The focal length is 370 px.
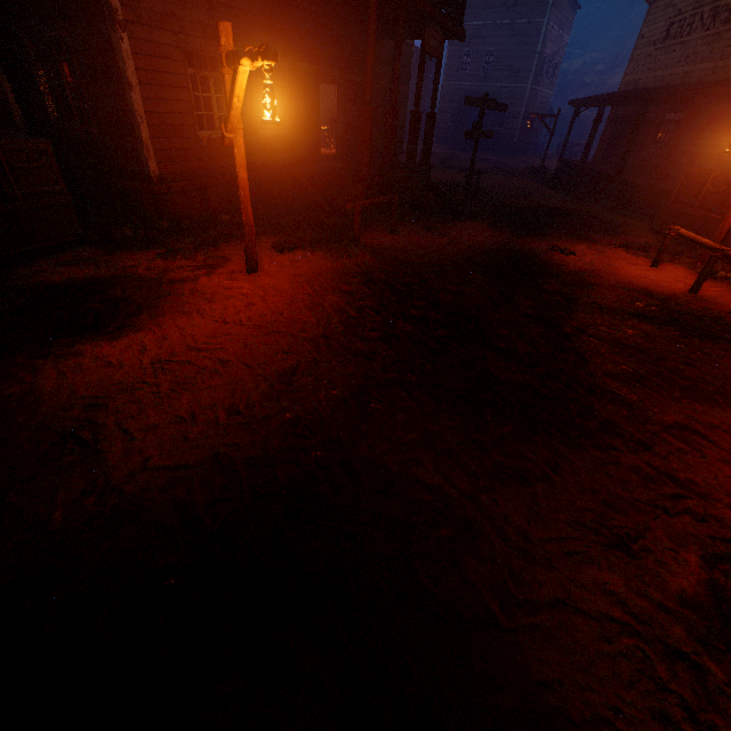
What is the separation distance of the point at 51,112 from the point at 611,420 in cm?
1175

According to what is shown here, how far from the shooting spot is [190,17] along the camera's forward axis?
282 inches

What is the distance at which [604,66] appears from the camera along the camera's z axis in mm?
49094

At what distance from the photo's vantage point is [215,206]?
919 centimetres

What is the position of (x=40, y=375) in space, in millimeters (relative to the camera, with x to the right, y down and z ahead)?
(-3522, 105, 3961)

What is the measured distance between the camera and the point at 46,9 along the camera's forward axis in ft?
21.6

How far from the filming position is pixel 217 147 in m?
8.62

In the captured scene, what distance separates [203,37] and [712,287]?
11832 millimetres

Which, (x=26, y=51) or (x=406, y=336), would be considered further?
(x=26, y=51)

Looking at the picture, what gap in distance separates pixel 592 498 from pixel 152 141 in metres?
9.27

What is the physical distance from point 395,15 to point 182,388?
1168cm

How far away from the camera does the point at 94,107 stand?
7.23 metres

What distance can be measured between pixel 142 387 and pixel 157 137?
20.1 feet

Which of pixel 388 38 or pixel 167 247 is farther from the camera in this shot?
pixel 388 38

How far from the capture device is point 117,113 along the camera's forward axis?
23.1ft

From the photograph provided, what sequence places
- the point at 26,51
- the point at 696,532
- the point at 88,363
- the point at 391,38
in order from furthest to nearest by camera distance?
1. the point at 391,38
2. the point at 26,51
3. the point at 88,363
4. the point at 696,532

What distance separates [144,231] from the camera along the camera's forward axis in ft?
24.4

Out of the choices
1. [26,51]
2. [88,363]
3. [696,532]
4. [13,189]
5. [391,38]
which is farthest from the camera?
[391,38]

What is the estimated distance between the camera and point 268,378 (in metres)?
4.17

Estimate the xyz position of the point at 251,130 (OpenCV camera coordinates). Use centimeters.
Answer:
(-291, -601, 936)

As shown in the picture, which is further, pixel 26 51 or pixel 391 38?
pixel 391 38

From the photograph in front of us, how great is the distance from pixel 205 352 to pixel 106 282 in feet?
9.58

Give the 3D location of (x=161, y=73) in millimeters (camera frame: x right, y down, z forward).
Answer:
(-3916, -5605, 7020)
